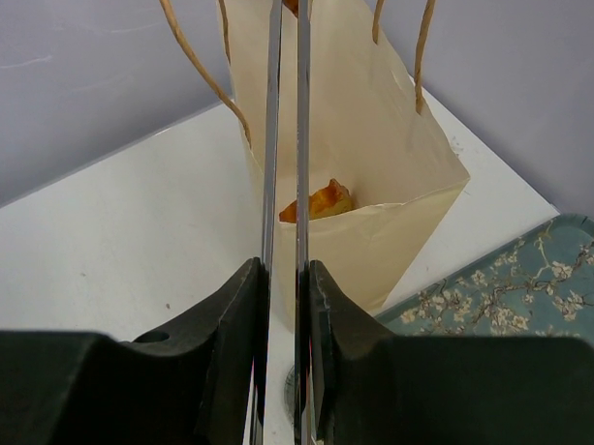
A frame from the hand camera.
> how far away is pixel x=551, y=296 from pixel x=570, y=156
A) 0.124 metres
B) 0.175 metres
B
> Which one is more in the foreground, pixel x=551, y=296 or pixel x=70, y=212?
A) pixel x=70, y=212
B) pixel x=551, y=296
B
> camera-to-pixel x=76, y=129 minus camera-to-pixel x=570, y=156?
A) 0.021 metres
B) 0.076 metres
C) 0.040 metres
B
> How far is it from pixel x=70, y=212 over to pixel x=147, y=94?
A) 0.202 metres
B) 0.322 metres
A
